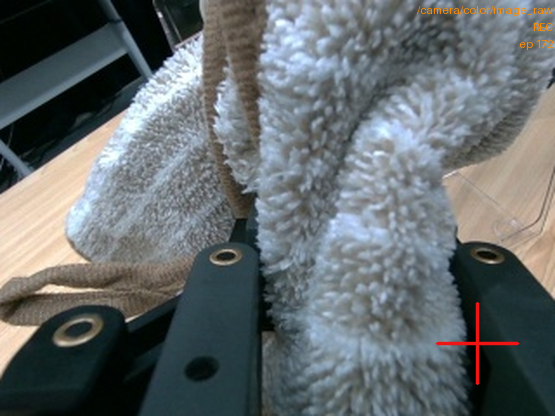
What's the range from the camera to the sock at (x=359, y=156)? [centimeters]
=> That's 6.7 cm.
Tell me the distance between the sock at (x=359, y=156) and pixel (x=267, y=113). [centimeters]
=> ~1.8 cm
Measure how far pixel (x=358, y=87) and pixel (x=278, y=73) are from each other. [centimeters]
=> Estimated: 1.4 cm.
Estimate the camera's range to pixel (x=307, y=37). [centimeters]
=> Pixel (x=307, y=37) sits about 6.1 cm away.
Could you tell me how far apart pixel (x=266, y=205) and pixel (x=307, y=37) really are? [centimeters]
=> The distance is about 3.1 cm.
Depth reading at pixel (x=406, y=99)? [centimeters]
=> About 6.5 cm.
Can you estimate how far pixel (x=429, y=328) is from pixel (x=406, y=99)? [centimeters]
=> It's about 4.1 cm.
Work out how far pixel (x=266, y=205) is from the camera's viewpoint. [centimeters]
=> Pixel (x=266, y=205) sits about 7.4 cm away.
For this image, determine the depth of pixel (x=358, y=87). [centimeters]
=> Maybe 6.3 cm.
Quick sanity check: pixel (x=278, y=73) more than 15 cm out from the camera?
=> no
